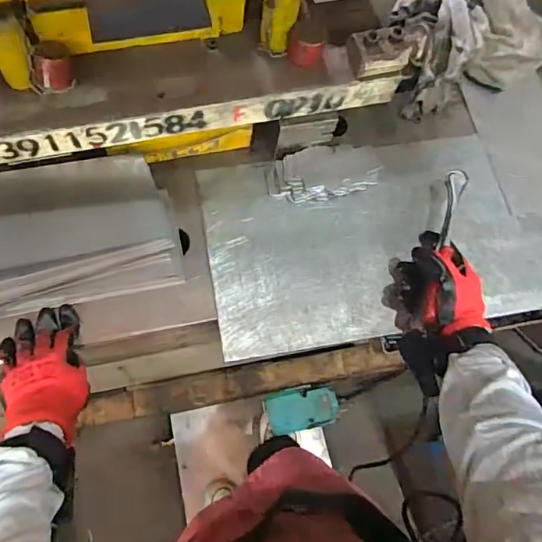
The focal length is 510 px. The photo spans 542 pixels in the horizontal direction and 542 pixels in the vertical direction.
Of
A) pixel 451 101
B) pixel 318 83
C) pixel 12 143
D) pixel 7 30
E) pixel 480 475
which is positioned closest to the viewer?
pixel 480 475

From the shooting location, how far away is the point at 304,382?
1349 mm

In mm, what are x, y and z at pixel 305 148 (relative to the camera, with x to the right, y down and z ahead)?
(43, -167, 684)

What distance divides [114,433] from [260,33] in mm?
1123

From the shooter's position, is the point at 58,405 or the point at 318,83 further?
the point at 318,83

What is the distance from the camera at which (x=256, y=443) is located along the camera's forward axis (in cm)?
136.7

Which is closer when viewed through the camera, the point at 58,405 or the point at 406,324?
the point at 58,405

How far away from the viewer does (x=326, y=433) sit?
1419mm

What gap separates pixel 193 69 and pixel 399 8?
1.322ft

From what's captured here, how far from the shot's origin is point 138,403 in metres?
1.305

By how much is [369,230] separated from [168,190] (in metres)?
0.272

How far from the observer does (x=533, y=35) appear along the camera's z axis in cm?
77.7

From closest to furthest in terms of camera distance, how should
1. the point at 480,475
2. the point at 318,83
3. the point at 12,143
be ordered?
the point at 480,475, the point at 12,143, the point at 318,83

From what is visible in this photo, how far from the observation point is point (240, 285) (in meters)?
0.636

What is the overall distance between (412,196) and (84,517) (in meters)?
1.183

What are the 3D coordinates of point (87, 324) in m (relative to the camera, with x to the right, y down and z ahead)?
(-0.228, 0.065, 0.608)

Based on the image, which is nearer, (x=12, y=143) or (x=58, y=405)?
(x=58, y=405)

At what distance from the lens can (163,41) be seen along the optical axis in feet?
1.889

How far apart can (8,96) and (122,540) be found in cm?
120.5

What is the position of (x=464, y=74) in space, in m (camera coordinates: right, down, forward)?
(0.282, -0.293, 0.763)

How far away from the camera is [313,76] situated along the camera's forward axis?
603 millimetres

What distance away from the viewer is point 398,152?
2.433 ft

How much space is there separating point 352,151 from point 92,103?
34.0 centimetres
